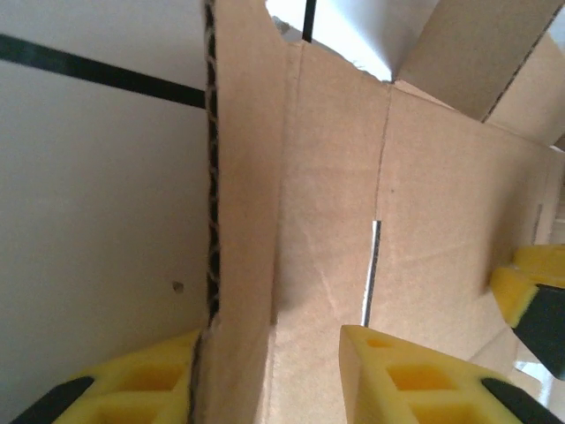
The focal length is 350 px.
Looking at the surface at column 145, row 231 and the surface at column 444, row 176, what sits nearer the lens is the surface at column 145, row 231.
Between the surface at column 266, row 376 and the surface at column 109, row 141, the nearer to the camera turns out to be the surface at column 109, row 141.
The surface at column 144, row 162 is at a depth of 7.3 centimetres.
Seen from the camera, the surface at column 535, row 342 lies at a depth of 21.1 centimetres.
The distance of the surface at column 109, row 141 from the surface at column 266, row 376 is about 7.7 centimetres.
The distance between the camera and the surface at column 84, row 186 comes out to 6.6 centimetres.
